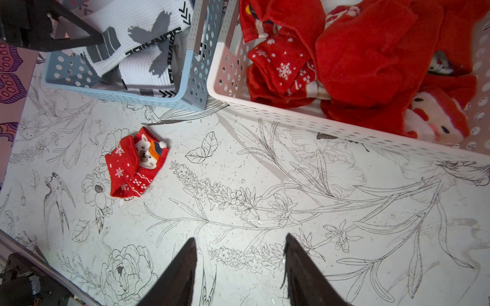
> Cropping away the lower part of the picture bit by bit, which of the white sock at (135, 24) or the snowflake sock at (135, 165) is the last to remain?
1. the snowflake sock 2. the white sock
2
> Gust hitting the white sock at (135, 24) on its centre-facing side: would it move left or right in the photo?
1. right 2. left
2
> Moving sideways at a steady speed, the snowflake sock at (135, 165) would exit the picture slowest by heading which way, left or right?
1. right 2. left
1
